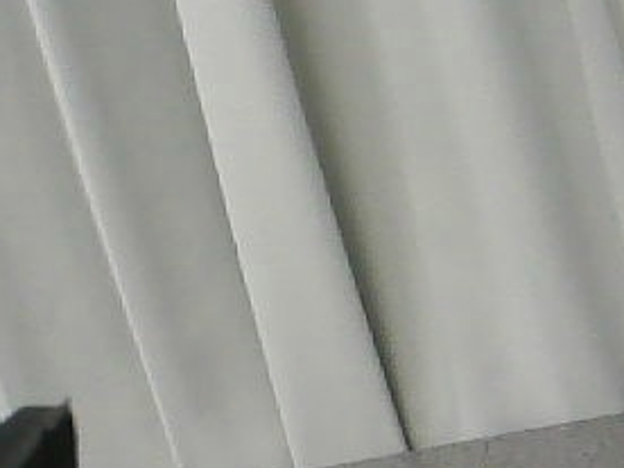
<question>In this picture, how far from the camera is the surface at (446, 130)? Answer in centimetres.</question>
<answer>81.4 cm</answer>
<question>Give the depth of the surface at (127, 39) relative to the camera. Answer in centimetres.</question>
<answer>83.3 cm</answer>
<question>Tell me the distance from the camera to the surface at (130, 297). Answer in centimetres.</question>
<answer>88.0 cm</answer>
